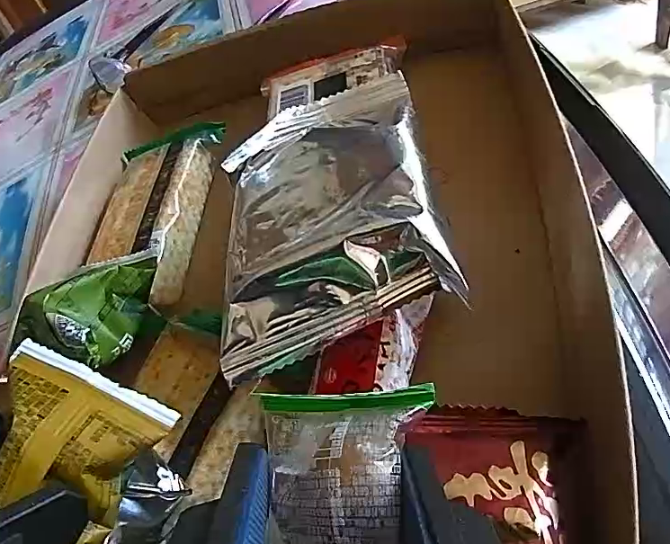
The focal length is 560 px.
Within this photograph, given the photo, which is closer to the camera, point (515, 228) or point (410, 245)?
point (410, 245)

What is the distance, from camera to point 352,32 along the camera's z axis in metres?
0.248

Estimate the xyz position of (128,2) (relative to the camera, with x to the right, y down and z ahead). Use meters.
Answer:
(-0.209, -0.281, 0.491)

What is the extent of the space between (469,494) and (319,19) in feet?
0.717

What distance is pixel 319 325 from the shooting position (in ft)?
0.453

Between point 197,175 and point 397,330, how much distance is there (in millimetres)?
128

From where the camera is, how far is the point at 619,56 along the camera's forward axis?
1336 mm

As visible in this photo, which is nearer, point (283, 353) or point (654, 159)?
point (283, 353)

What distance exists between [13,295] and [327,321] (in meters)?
0.225

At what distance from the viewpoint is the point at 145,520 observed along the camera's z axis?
4.92 inches

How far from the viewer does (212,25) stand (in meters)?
0.363

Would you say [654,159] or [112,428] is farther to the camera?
[654,159]

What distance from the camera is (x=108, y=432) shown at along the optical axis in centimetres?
12.4

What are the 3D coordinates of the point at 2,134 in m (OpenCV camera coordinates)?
(-0.288, -0.126, 0.409)

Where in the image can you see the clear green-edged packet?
[341, 487]

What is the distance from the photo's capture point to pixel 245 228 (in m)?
0.162

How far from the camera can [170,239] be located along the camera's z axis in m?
0.214

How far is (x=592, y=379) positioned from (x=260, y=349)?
0.087 m

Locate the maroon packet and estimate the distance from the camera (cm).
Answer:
[503, 478], 11.6 cm
